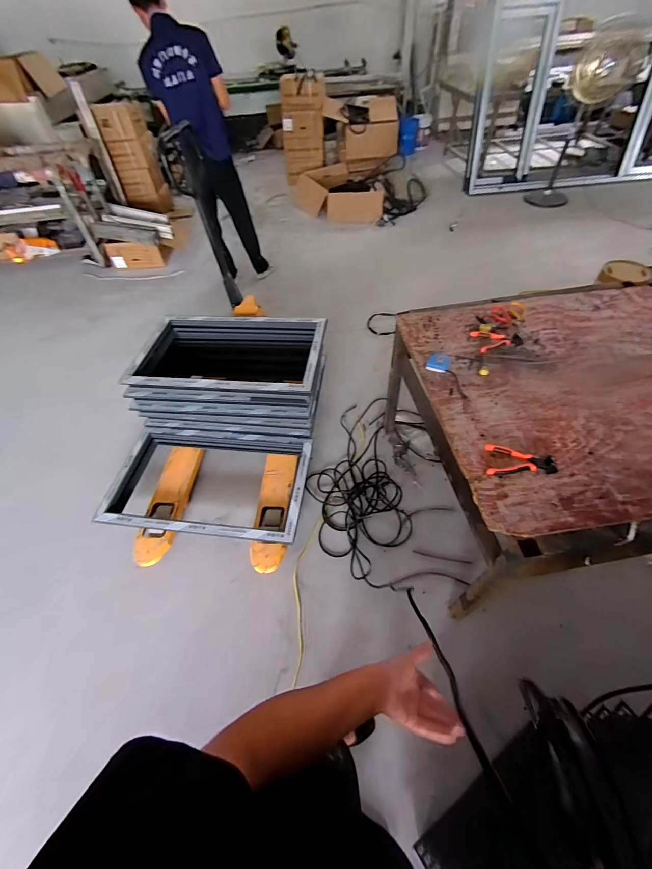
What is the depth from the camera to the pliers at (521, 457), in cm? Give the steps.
Opposite edges: (486, 470), (558, 469)
Actual size across the line of sight ≈ 18.7 cm
Size in pixels = √((558 − 486)² + (470 − 469)²) = 72 px
Focal length ≈ 350 px
Distance from the camera = focal length × actual size / size in pixels = 350 × 18.7 / 72 = 90.9 cm
